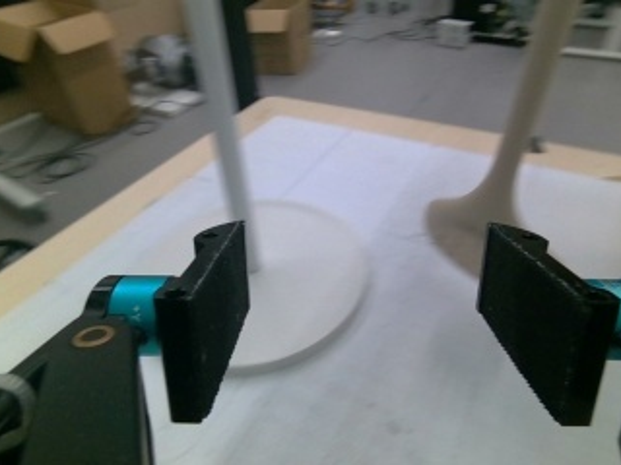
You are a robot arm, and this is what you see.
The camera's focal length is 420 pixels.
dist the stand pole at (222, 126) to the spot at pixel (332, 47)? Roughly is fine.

2842 mm

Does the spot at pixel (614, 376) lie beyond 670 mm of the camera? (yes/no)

no

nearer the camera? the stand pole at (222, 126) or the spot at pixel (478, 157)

the stand pole at (222, 126)

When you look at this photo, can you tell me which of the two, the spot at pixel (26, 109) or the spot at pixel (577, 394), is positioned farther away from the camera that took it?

the spot at pixel (26, 109)

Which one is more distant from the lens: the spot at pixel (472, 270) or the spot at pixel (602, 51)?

the spot at pixel (602, 51)

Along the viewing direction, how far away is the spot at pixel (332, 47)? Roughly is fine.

2865 mm

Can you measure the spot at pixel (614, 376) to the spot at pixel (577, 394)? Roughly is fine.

291 mm

